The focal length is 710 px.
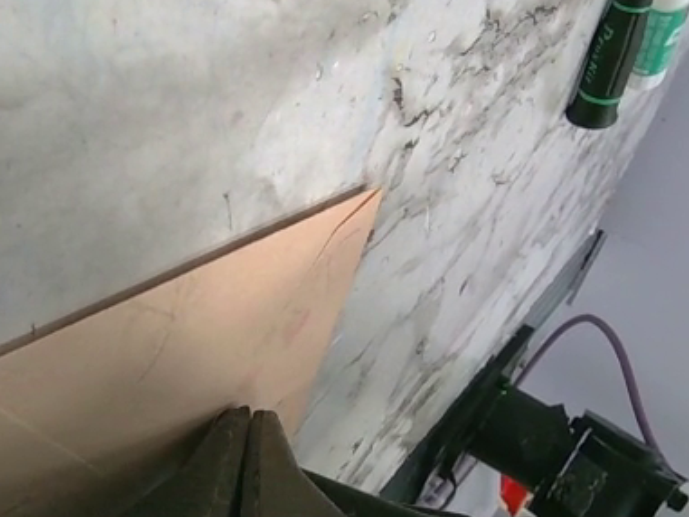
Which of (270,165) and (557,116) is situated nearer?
(270,165)

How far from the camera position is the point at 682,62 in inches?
26.33

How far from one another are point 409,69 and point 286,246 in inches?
1.72

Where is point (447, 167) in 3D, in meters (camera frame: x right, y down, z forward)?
(0.027, -0.024, 0.196)

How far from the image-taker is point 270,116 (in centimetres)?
10.6

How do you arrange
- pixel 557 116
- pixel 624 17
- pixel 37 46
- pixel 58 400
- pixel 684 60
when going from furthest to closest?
1. pixel 684 60
2. pixel 557 116
3. pixel 624 17
4. pixel 58 400
5. pixel 37 46

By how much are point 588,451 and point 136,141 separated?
18.54 inches

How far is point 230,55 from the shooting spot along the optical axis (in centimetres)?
9.1

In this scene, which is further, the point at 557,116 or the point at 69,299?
the point at 557,116

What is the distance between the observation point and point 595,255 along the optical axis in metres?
0.772

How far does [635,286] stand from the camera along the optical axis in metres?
0.766

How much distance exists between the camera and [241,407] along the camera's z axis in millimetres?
142

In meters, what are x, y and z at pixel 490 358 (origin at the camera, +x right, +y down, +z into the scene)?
(0.106, 0.074, 0.526)

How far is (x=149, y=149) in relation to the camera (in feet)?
0.281

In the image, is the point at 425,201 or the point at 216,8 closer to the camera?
the point at 216,8

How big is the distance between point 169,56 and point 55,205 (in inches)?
0.84

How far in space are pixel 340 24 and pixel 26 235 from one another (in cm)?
6.1

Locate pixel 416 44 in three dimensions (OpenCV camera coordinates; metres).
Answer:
(0.013, -0.040, 0.141)

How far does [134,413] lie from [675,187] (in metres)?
0.699

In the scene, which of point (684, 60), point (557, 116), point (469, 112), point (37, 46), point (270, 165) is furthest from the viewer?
point (684, 60)

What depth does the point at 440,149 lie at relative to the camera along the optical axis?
0.603 ft

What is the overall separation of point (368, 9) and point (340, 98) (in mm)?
14

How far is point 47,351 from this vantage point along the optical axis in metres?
0.084
